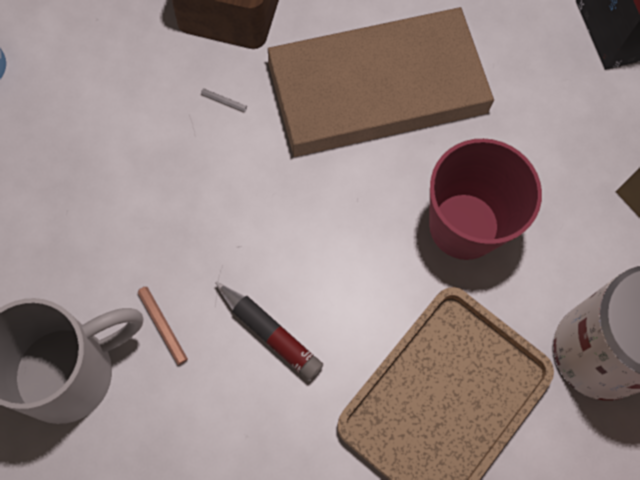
Input: What is the direct line distance between the box at x=379, y=81 and the driver bit at x=223, y=99, in meters? Digits only.
Output: 0.127
Input: How wide must the gripper open to fit around the box at x=379, y=81, in meters? Digits only.
Output: 0.091
Input: distance from camera to the mug at x=53, y=358, in meters? Digits only.
Output: 0.620
Input: What's the depth to the box at x=379, y=81, in meters? Digits only.
Output: 0.675
Input: What would the box at x=379, y=81 measure tip to tip, in meters? Digits only.
Output: 0.165
